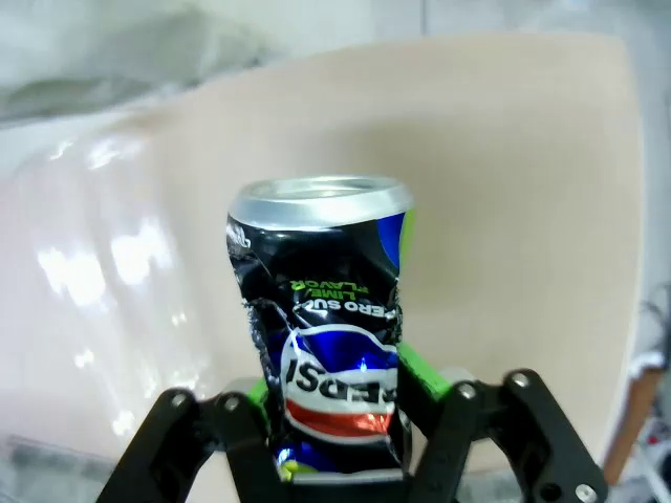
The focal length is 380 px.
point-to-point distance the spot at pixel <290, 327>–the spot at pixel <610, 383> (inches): 11.1
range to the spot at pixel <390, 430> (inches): 4.3
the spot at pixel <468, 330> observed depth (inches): 9.4
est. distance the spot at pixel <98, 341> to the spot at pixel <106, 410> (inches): 3.4
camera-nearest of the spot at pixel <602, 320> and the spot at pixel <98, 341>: spot at pixel <602, 320>
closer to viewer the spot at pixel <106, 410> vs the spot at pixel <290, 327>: spot at pixel <290, 327>
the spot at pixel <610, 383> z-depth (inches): 9.4
